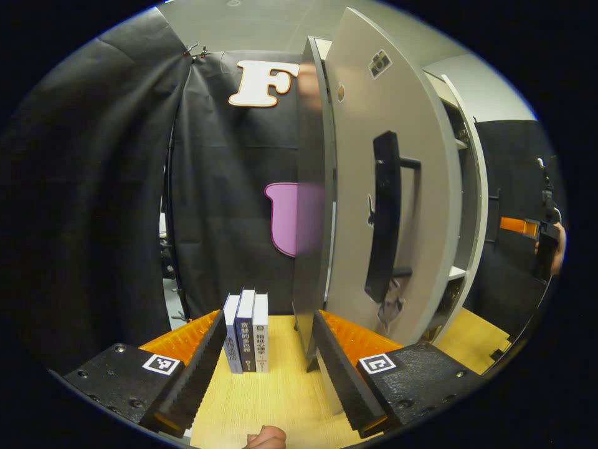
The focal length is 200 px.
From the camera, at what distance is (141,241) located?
1.435 ft

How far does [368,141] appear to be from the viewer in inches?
8.58

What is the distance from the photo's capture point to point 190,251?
1.929 ft

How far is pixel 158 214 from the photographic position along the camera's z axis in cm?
49.3

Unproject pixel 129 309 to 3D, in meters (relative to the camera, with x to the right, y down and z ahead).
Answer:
(-0.498, 0.299, 0.385)

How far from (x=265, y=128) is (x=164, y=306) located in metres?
0.79

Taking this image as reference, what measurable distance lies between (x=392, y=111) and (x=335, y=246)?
26.5cm

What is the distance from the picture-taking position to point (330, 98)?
1.043ft

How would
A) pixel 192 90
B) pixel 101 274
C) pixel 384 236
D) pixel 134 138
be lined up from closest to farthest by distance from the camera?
1. pixel 384 236
2. pixel 101 274
3. pixel 134 138
4. pixel 192 90

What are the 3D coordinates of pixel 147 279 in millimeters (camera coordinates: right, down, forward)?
(-453, 192, 457)

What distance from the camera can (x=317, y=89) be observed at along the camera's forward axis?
0.32 metres

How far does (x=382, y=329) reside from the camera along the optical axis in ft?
0.56

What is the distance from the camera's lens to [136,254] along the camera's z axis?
41.8 centimetres

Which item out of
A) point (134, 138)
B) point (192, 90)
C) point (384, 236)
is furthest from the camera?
point (192, 90)

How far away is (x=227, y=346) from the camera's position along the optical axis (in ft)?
1.28

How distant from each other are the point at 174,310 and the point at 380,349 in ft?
2.75

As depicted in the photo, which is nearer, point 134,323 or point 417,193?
point 417,193

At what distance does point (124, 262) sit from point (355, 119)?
64.4 centimetres

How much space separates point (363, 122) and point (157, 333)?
0.88 metres

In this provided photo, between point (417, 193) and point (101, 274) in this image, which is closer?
point (417, 193)

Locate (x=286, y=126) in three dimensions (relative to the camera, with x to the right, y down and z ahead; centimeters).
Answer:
(-3.0, -39.1, 62.3)

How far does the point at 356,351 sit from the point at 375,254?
0.286ft

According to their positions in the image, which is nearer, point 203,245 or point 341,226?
point 341,226
